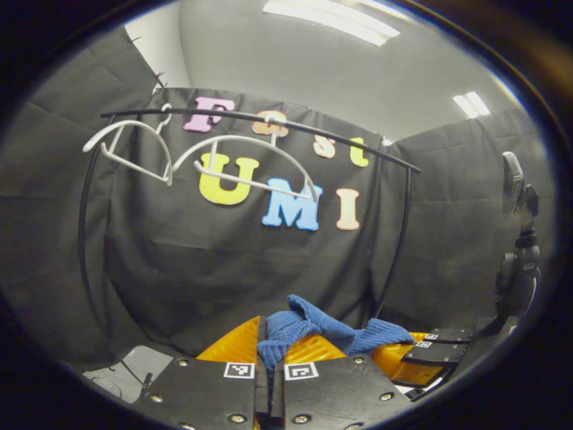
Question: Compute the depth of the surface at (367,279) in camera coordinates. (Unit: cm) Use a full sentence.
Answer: The camera is separated from the surface at (367,279) by 109.4 centimetres.

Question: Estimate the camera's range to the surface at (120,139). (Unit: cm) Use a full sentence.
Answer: Along the camera's viewing axis, the surface at (120,139) is 73.6 centimetres out.

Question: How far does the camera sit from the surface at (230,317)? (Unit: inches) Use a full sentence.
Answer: From where the picture was taken, the surface at (230,317) is about 32.9 inches away.

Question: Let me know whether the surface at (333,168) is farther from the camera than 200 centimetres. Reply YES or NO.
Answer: NO

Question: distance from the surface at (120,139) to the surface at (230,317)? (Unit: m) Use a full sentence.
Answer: As the crow flies, the surface at (120,139) to the surface at (230,317) is 1.352 metres.

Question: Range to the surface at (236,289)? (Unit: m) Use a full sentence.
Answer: The surface at (236,289) has a depth from the camera of 0.868 metres.

